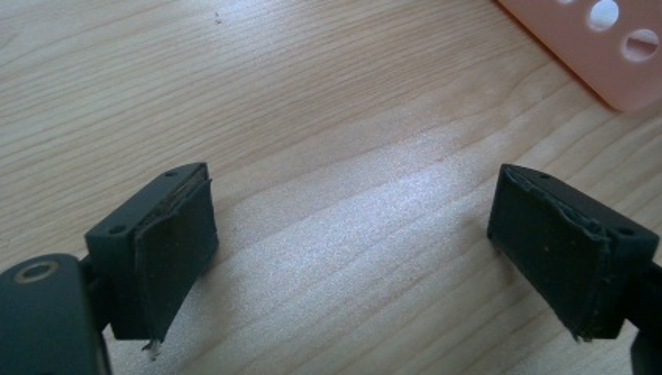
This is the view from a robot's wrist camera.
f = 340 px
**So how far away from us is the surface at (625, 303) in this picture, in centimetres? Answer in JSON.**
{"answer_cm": 6.2}

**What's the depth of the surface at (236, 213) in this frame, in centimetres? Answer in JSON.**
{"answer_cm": 10.7}

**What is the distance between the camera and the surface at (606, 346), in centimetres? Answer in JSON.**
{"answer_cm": 8.9}

